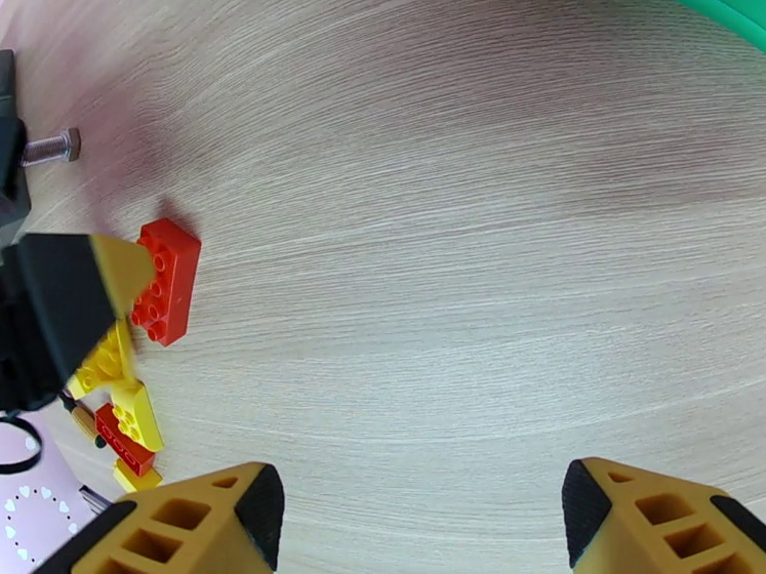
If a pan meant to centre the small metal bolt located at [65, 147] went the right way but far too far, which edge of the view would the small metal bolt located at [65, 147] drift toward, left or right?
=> right
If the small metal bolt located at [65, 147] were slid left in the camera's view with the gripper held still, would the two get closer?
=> no
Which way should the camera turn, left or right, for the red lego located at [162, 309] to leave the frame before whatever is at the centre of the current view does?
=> right
